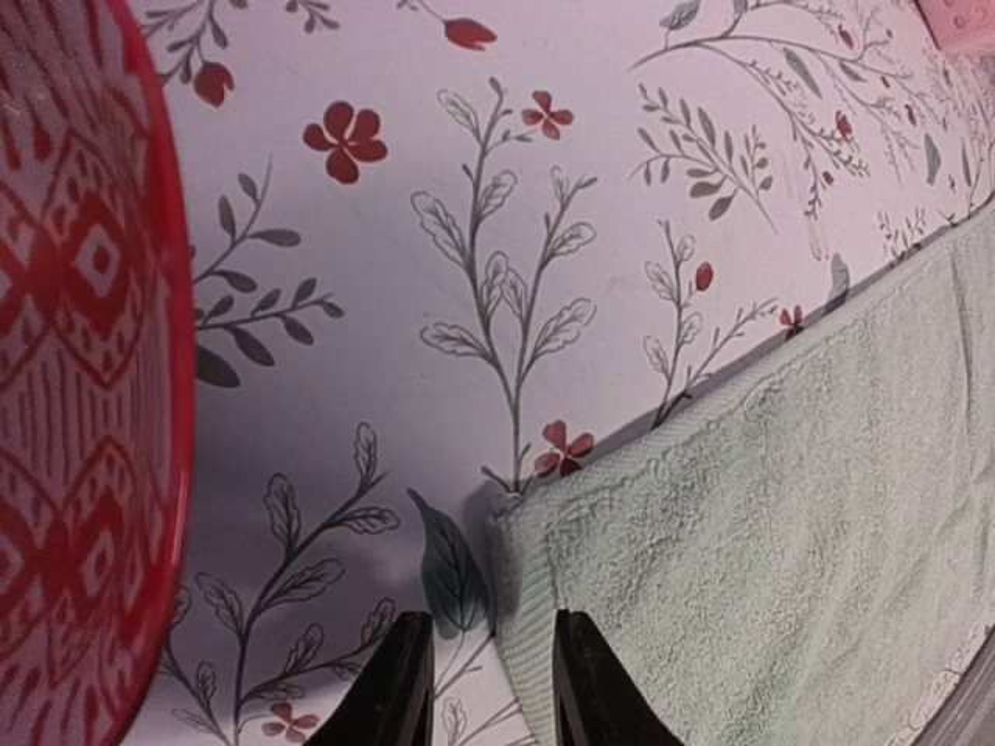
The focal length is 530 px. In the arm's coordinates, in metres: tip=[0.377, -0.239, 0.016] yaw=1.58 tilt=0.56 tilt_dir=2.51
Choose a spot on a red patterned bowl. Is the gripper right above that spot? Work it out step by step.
Red patterned bowl: pixel (95, 247)
Going straight down, the gripper lands at: (471, 605)
Error right in the image ≈ -0.067 m
Error up in the image ≈ 0.071 m
Image right, in the arm's axes = (cos(yaw), sin(yaw)) = (cos(1.58), sin(1.58)) = (-0.009, 1.000)
Image up, in the arm's axes = (-sin(yaw), cos(yaw)) = (-1.000, -0.009)
Move = error right * image right + error up * image up = -0.067 * (-0.009, 1.000) + 0.071 * (-1.000, -0.009) = (-0.070, -0.068) m
Goal = tip + move = (0.377, -0.239) + (-0.070, -0.068) = (0.307, -0.307) m
Length of the move = sqrt((-0.070)^2 + (-0.068)^2) = 0.098 m
Lined up (within 0.02 m)? 0.098 >= 0.02, so no
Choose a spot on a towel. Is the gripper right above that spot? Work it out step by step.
Towel: pixel (779, 558)
Going straight down, the gripper lands at: (471, 605)
Error right in the image ≈ 0.095 m
Error up in the image ≈ -0.007 m (measured in the arm's xy plane; from this camera angle, the point appears above the landing spot)
Image right, in the arm's axes = (cos(yaw), sin(yaw)) = (cos(1.58), sin(1.58)) = (-0.009, 1.000)
Image up, in the arm's axes = (-sin(yaw), cos(yaw)) = (-1.000, -0.009)
Move = error right * image right + error up * image up = 0.095 * (-0.009, 1.000) + (-0.007) * (-1.000, -0.009) = (0.006, 0.095) m
Goal = tip + move = (0.377, -0.239) + (0.006, 0.095) = (0.383, -0.144) m
Length of the move = sqrt(0.006^2 + 0.095^2) = 0.095 m
Lined up (within 0.02 m)? 0.095 >= 0.02, so no
